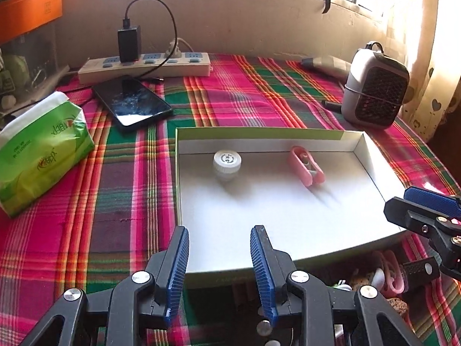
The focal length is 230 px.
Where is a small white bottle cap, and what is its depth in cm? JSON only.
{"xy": [227, 161], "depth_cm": 22.2}
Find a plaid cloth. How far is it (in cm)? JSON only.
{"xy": [129, 204], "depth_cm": 20.2}
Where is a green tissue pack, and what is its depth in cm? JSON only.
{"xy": [34, 158], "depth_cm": 18.0}
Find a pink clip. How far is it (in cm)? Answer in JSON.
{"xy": [307, 170], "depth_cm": 22.7}
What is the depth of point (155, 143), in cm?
26.1
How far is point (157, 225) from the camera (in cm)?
19.0
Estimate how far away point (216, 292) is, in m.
0.16
